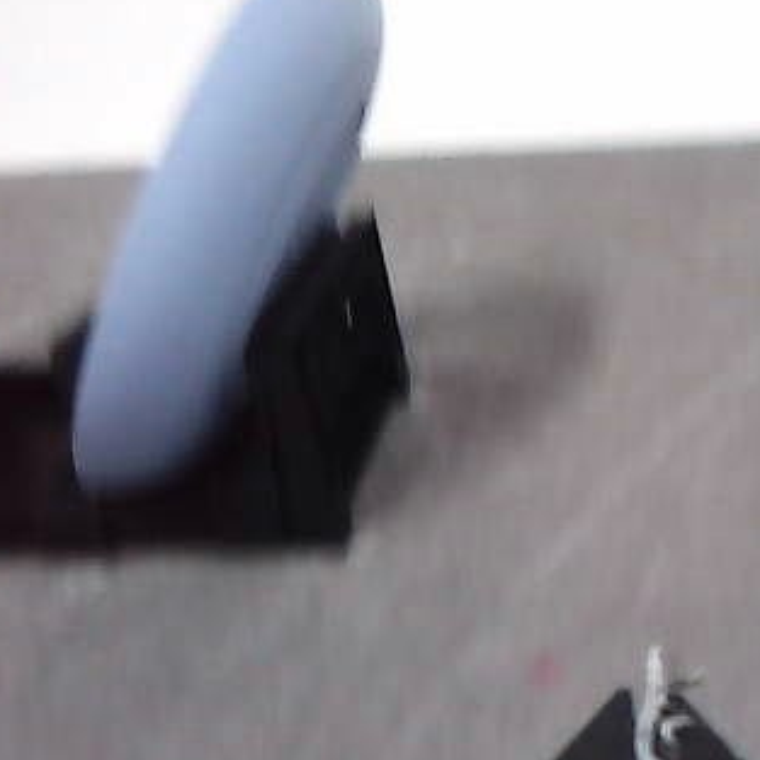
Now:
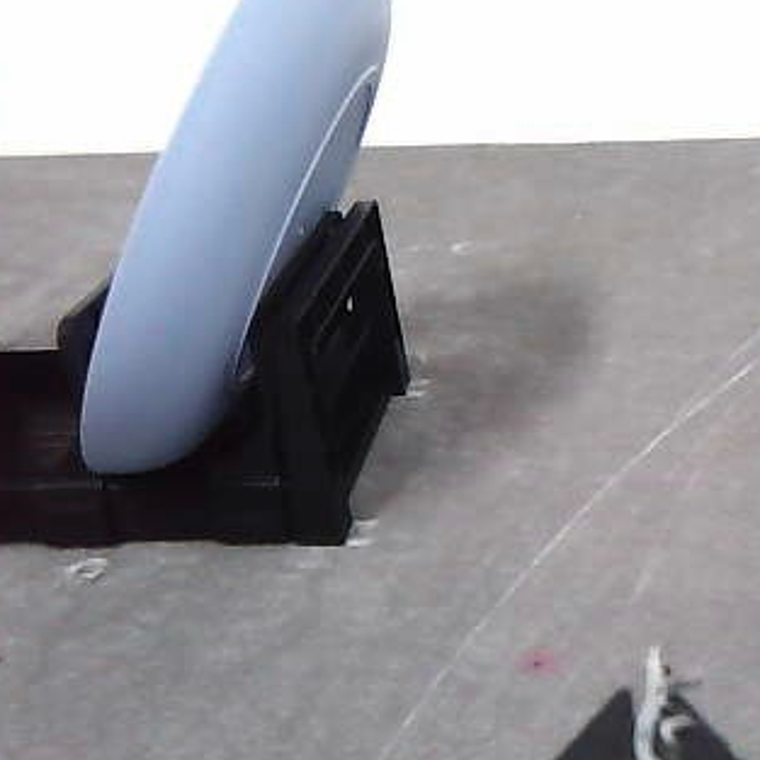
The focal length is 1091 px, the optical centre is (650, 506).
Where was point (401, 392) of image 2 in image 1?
[402, 403]
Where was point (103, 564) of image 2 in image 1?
[102, 583]
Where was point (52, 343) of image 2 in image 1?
[47, 365]
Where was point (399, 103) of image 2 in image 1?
[399, 110]
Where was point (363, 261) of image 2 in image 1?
[361, 274]
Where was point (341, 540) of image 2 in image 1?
[342, 551]
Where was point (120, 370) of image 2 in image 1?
[113, 389]
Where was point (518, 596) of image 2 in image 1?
[522, 603]
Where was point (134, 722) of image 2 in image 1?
[133, 738]
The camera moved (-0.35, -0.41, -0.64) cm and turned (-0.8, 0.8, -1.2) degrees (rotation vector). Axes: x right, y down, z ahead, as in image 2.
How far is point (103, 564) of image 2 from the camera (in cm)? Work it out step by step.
In image 1: (102, 583)
Lens distortion: small
With the camera's turn undone = (102, 583) rotated by (0.8, -0.8, 1.2) degrees = (82, 556)
Disparity in x = 82 - 103 = -21 px
Pixels from centre = 82 - 650 = -568 px
Depth = (focal length × move right - pixels from centre × move ahead) / disparity = (1091 × (-0.35) - (-568) × (-0.64)) / (-21) = (-381.85 - 363.52) / (-21) = -745.37 / (-21) = 35.5 cm
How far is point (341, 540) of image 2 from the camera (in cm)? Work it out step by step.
In image 1: (342, 551)
Lens distortion: small
With the camera's turn undone = (342, 551) rotated by (0.8, -0.8, 1.2) degrees = (325, 529)
Disparity in x = 325 - 341 = -16 px
Pixels from centre = 325 - 650 = -325 px
Depth = (focal length × move right - pixels from centre × move ahead) / disparity = (1091 × (-0.35) - (-325) × (-0.64)) / (-16) = (-381.85 - 208) / (-16) = -589.85 / (-16) = 36.9 cm
